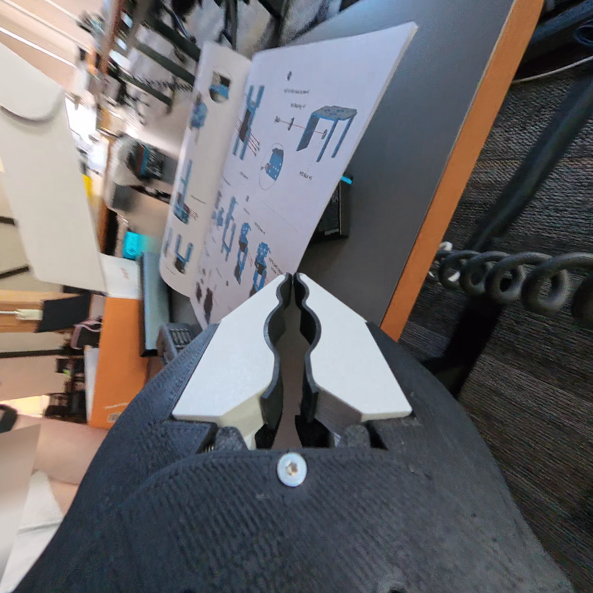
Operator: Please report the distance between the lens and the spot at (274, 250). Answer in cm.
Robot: The spot at (274, 250) sits about 18.7 cm away.
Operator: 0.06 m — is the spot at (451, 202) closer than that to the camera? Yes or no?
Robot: no
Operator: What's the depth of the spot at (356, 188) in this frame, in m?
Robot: Depth: 0.160 m.
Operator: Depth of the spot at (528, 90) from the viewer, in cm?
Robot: Its depth is about 64.1 cm.
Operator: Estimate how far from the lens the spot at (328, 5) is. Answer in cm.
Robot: Looks like 118.6 cm.
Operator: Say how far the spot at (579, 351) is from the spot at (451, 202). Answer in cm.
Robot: 69.7 cm
